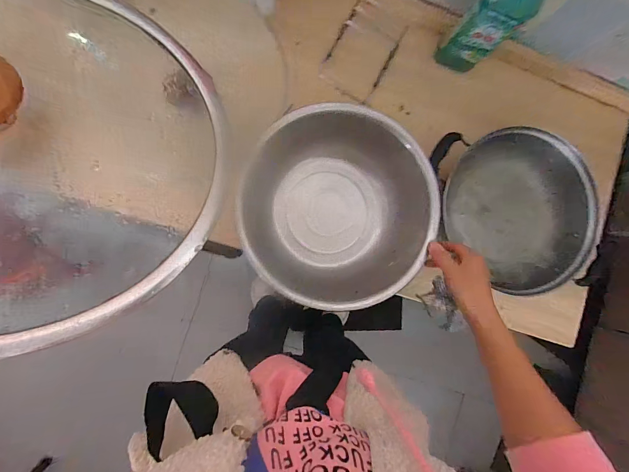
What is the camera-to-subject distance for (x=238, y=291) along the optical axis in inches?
47.96

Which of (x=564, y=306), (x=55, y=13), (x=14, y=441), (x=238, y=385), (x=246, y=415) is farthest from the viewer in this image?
(x=14, y=441)

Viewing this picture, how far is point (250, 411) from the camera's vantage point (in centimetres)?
33.1

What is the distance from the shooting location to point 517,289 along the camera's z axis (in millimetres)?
523

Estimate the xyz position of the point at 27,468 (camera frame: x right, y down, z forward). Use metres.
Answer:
(-0.928, 0.752, 1.011)

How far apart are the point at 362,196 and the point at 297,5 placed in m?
0.37

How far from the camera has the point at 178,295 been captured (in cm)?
115.7

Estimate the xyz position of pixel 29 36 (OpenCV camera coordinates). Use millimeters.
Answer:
(-368, -257, 404)

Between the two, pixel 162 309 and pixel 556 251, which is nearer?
pixel 556 251

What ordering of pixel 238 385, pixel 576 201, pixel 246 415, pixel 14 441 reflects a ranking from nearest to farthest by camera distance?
pixel 246 415
pixel 238 385
pixel 576 201
pixel 14 441

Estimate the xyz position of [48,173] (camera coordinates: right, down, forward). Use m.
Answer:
(-0.436, -0.103, 0.513)

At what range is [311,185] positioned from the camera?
0.52m

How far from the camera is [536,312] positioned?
61.6 cm

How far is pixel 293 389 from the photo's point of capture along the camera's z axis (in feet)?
1.08

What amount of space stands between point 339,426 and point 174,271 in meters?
0.18

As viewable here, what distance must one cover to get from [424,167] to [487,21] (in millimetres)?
223

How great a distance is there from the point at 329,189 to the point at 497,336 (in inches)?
12.31

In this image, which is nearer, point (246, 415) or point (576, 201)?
point (246, 415)

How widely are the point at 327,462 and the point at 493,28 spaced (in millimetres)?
564

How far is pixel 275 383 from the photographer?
341 mm

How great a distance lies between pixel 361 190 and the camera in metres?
0.51

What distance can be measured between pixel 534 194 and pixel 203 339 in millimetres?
1123

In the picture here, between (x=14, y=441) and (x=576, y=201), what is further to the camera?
(x=14, y=441)
